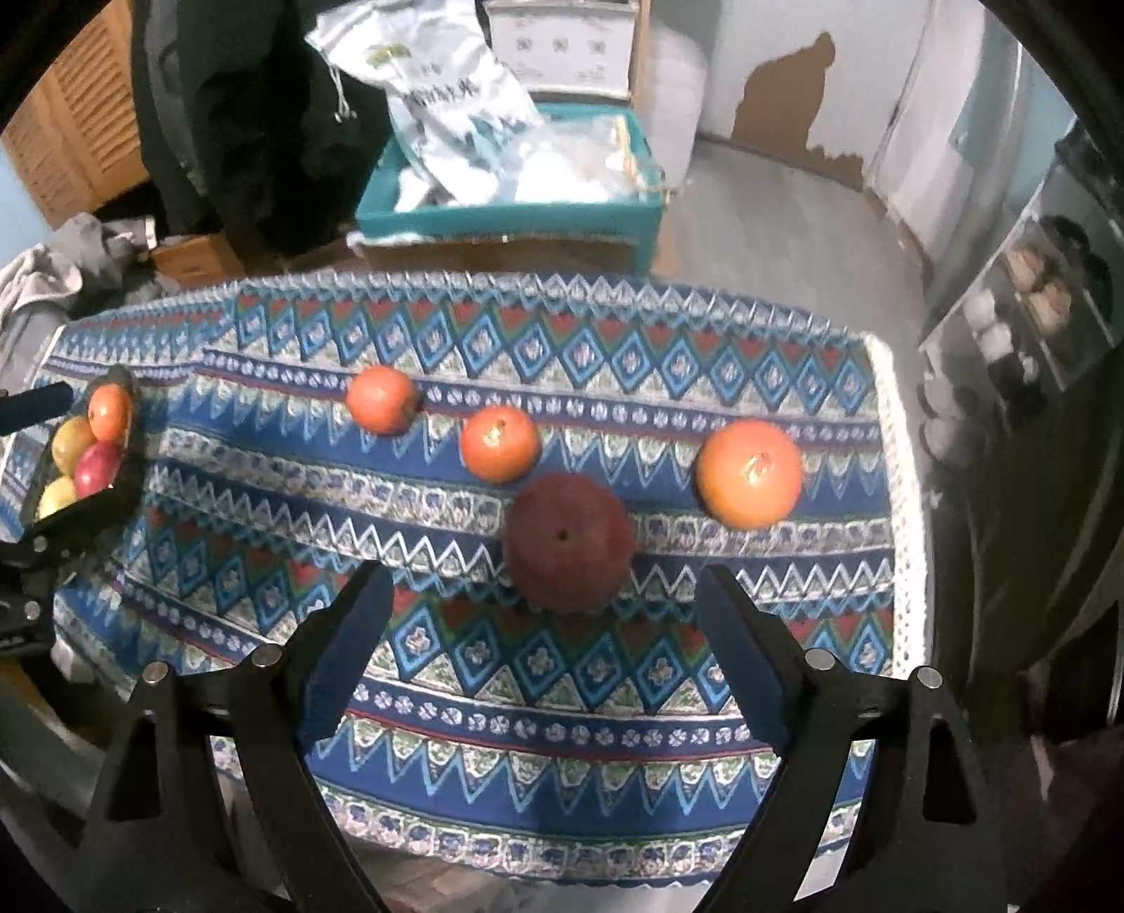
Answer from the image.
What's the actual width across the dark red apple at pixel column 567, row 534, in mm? 65
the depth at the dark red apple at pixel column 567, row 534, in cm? 20.4
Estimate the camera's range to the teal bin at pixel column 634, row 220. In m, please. 0.414
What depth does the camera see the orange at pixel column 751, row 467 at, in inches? 8.6
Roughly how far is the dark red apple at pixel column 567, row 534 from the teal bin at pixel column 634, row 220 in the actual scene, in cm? 37.0
